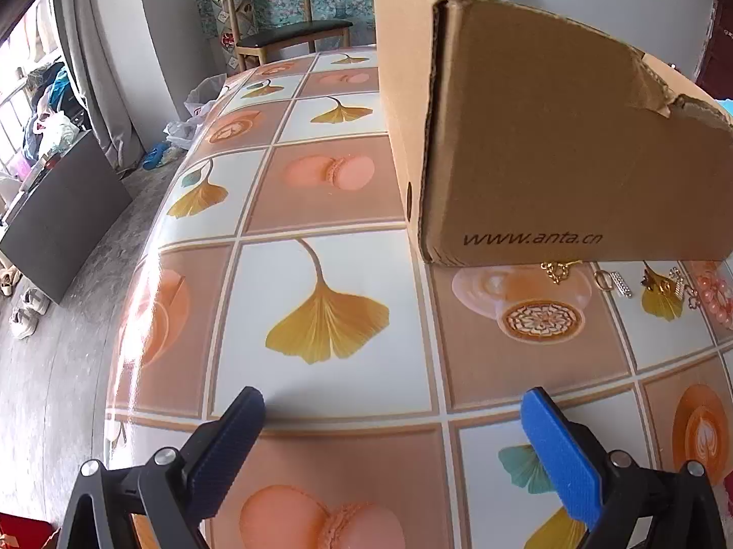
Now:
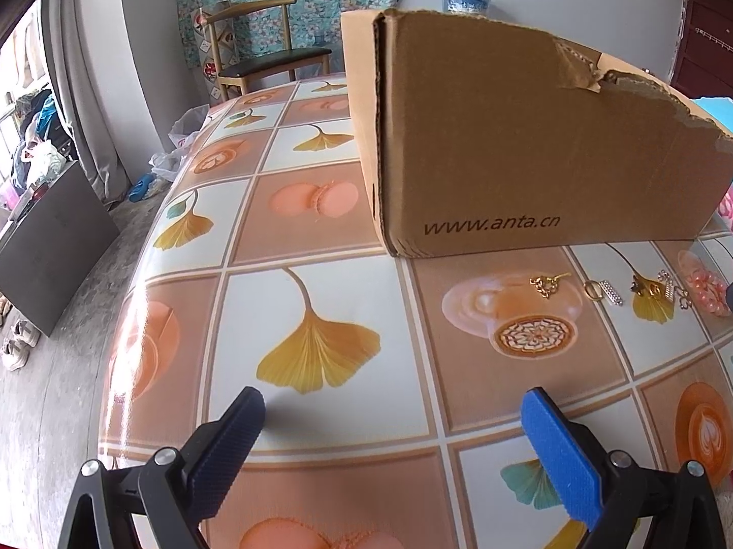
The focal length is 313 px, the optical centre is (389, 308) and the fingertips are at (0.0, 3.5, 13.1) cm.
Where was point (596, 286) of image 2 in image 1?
[606, 276]
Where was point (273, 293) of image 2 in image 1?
[285, 263]
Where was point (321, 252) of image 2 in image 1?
[336, 224]
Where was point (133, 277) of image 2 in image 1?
[146, 244]
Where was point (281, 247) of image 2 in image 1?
[295, 218]
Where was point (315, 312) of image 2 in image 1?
[326, 283]
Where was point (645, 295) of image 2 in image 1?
[655, 290]
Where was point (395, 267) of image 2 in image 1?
[408, 243]
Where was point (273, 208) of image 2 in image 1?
[288, 179]
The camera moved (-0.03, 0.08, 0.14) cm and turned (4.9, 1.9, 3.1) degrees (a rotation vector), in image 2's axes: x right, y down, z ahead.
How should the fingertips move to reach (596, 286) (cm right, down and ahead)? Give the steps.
In image 1: (606, 276)
Lens distortion: too large to triangulate
Depth by eye ≈ 14.7 cm
Right of the camera ≈ 11.6 cm
Down from the camera ≈ -1.2 cm
Offset = (right, down, depth) - fingertips = (11.6, -1.2, 14.7) - (0.0, 3.5, 13.1) = (11.6, -4.7, 1.6) cm
Between the fingers? no
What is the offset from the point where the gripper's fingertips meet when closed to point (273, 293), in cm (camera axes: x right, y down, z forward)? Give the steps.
In image 1: (285, 263)
Lens distortion: small
Corrected for the turn = (285, 263) rotated by (-4.9, -1.9, -3.1) degrees = (273, 296)
Disparity in y = 296 - 293 = 3 px, too small to triangulate
Depth by eye ≈ 14.5 cm
Right of the camera ≈ -5.6 cm
Down from the camera ≈ -0.7 cm
Offset = (right, down, depth) - fingertips = (-5.6, -0.7, 14.5) - (0.0, 3.5, 13.1) = (-5.6, -4.2, 1.4) cm
Between the fingers? no
